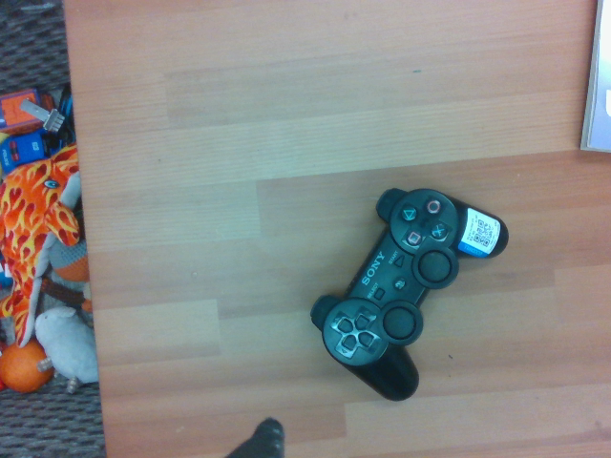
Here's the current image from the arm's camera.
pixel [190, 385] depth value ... 41.9cm
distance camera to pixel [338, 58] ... 41.5cm
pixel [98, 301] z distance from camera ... 42.2cm
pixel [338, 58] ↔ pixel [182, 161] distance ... 13.4cm
